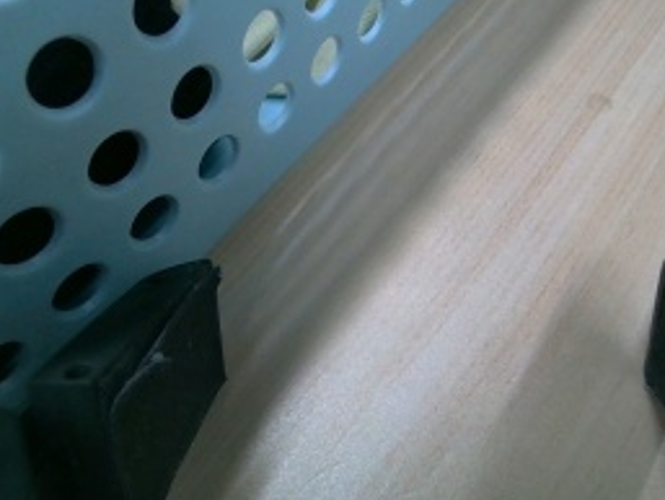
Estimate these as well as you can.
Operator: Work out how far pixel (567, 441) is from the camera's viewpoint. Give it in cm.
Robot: 9.5 centimeters
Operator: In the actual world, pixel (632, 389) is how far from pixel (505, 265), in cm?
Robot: 3.3 centimeters
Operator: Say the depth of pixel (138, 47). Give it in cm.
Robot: 7.1 centimeters
